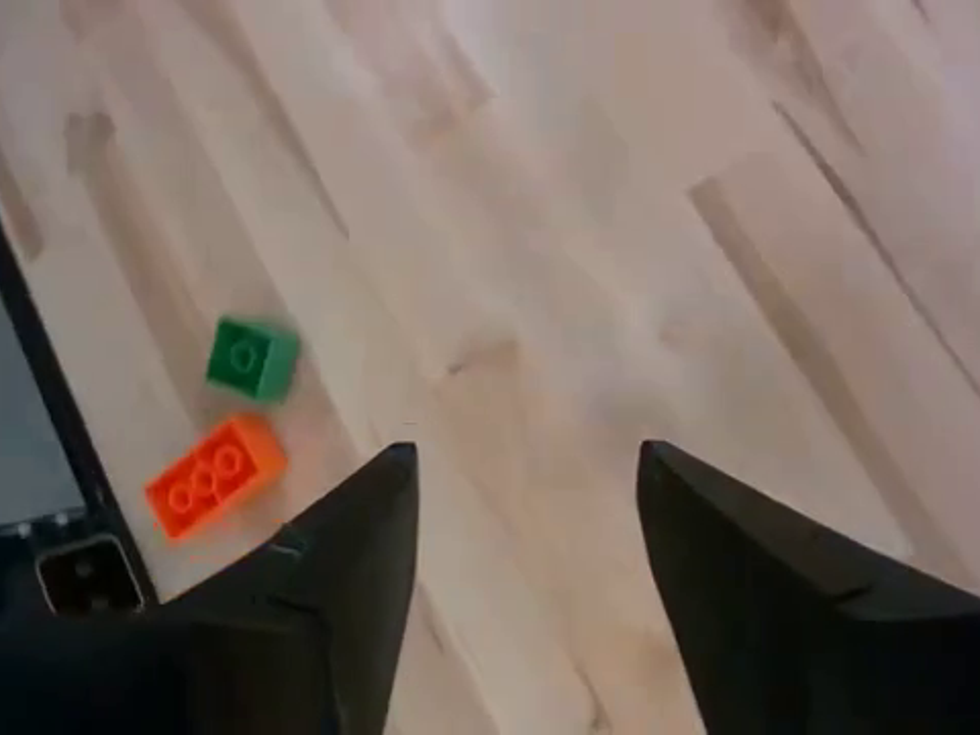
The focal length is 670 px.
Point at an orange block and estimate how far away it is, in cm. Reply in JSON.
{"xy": [235, 462], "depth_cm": 31.0}
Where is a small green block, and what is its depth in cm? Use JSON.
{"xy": [254, 348], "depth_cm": 30.3}
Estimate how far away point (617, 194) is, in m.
0.27
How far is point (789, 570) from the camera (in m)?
0.07
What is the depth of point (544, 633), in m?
0.28
